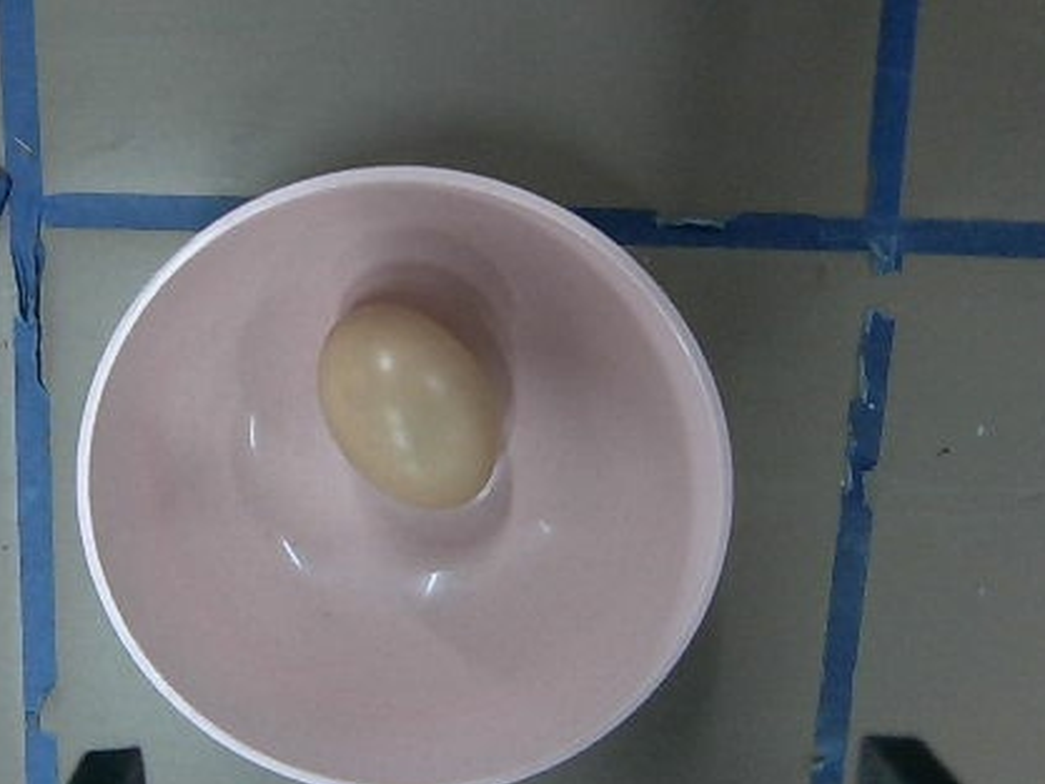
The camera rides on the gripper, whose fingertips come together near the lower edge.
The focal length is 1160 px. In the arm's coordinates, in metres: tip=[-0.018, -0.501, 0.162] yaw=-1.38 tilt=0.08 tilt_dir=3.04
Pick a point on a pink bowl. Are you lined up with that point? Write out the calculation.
Pink bowl: at (377, 644)
Where the gripper would land: (464, 489)
Offset right in the picture ≈ -0.023 m
Offset up in the picture ≈ -0.047 m
Picture right, in the arm's axes = (cos(yaw), sin(yaw)) = (cos(-1.38), sin(-1.38)) = (0.190, -0.982)
Picture up, in the arm's axes = (-sin(yaw), cos(yaw)) = (0.982, 0.190)
Move = offset right × picture right + offset up × picture up = -0.023 × (0.190, -0.982) + (-0.047) × (0.982, 0.190) = (-0.051, 0.014) m
New position = tip + move = (-0.018, -0.501) + (-0.051, 0.014) = (-0.069, -0.487) m
Length of the move = √((-0.051)² + 0.014²) = 0.053 m
Lined up (within 0.02 m)? 0.053 ≥ 0.02, so no
